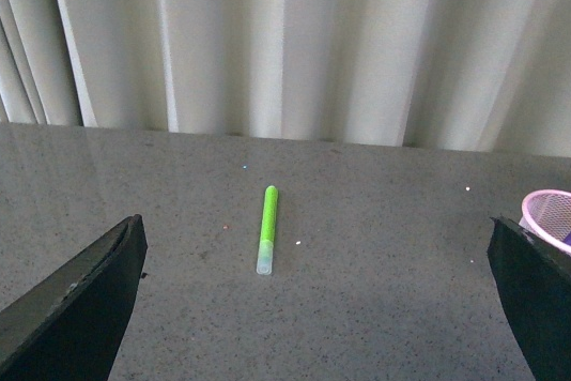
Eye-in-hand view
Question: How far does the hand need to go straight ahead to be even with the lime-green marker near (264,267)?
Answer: 9.5 inches along the approach axis.

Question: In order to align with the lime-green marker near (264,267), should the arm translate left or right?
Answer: It's left for the lime-green marker near (264,267).

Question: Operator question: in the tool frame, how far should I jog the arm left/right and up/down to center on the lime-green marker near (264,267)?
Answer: The gripper should go 0.7 inches to the left and 10.3 inches down.

